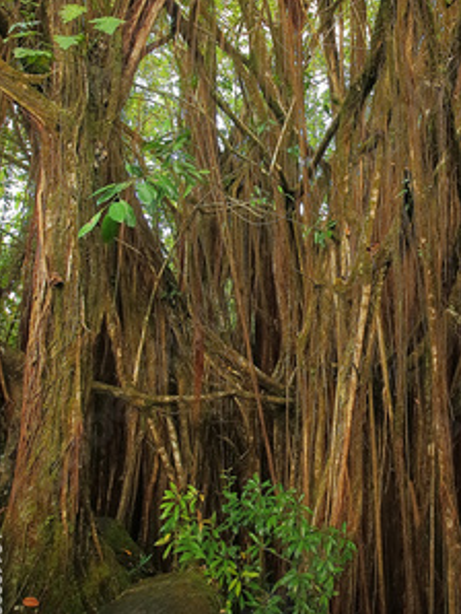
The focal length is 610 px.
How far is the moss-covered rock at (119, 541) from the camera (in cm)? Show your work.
Edge pixels: (98, 518), (143, 571)
True span: about 28.5 cm
Span in the image = sqrt((143 - 98)^2 + (571 - 518)^2) = 70 px
Distance from the camera = focal length * true span / span in the image = 610 * 28.5 / 70 = 248.4 cm
